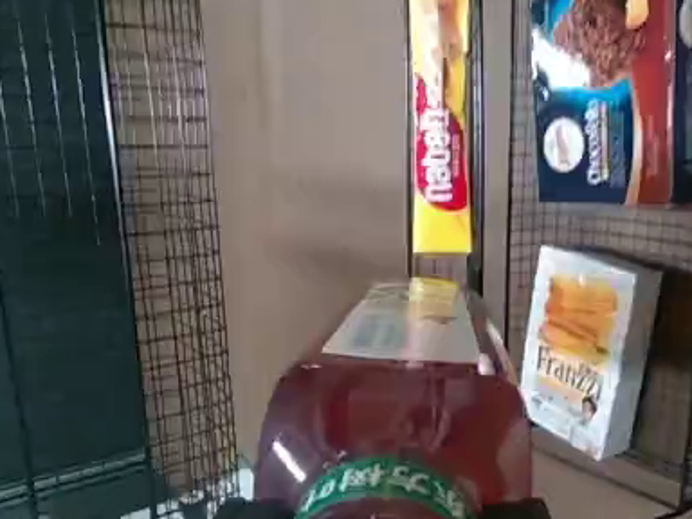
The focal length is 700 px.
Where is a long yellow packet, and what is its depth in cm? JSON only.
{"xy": [440, 105], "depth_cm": 40.4}
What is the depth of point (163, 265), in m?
1.457
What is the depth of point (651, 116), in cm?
46.7
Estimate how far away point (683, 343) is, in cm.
54.1
